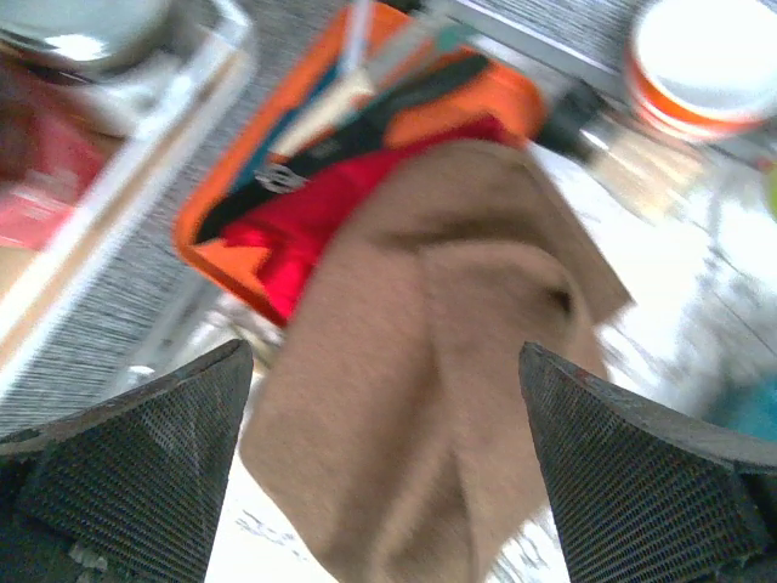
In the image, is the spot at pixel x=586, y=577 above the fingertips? No.
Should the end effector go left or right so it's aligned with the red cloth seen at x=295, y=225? The red cloth seen at x=295, y=225? left.
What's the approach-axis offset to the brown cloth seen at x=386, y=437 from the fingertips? 0.043 m in the pointing direction.
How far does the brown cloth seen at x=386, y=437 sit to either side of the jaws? 0.005 m right.
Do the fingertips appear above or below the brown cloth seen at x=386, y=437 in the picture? The fingertips appear above the brown cloth seen at x=386, y=437 in the picture.
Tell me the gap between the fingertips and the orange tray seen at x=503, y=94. 0.363 m.
